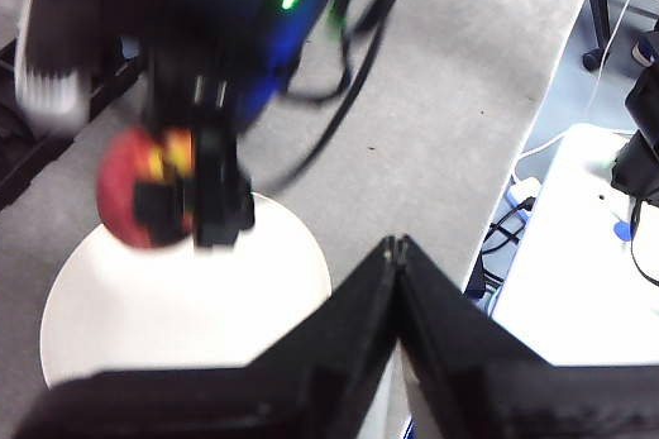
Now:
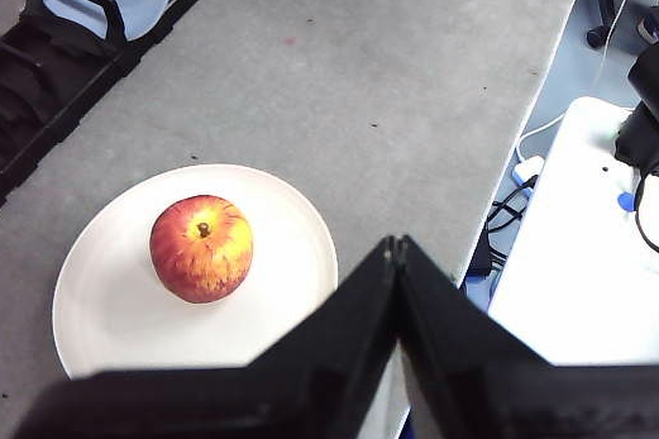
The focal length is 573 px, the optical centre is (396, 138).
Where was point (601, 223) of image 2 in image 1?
[597, 251]
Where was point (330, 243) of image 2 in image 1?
[325, 267]
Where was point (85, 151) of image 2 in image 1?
[79, 169]
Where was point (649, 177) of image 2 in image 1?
[644, 205]
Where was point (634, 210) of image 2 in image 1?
[630, 240]
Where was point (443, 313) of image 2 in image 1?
on the gripper
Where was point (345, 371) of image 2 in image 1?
on the gripper
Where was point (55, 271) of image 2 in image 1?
[44, 292]
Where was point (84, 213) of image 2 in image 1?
[75, 233]
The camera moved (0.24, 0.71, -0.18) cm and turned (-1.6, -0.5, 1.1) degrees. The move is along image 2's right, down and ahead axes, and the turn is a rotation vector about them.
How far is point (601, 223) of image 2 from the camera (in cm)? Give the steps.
Same point in image 1: (597, 251)
Lens distortion: small
With the camera's turn undone = (597, 251) rotated by (1.6, 0.5, -1.1) degrees = (604, 231)
Parallax in y = 231 − 223 = 8 px, too small to triangulate
Estimated depth ≈ 51.6 cm
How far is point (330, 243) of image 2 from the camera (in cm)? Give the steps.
Same point in image 1: (325, 267)
Lens distortion: small
With the camera's turn undone = (325, 267) rotated by (1.6, 0.5, -1.1) degrees = (333, 251)
Parallax in y = 251 − 243 = 8 px, too small to triangulate
Estimated depth ≈ 47.1 cm
